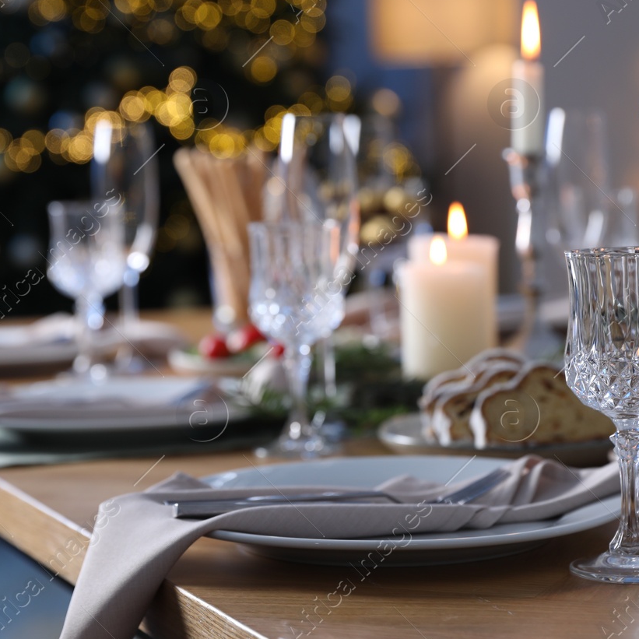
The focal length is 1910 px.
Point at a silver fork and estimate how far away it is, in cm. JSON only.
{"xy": [373, 495], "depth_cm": 105.5}
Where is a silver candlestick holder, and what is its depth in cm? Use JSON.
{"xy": [530, 252], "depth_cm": 165.9}
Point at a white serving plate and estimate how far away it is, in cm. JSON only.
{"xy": [420, 542], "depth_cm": 100.4}
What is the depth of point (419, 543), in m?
1.00
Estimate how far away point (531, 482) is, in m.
1.08
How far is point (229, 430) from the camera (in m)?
1.38
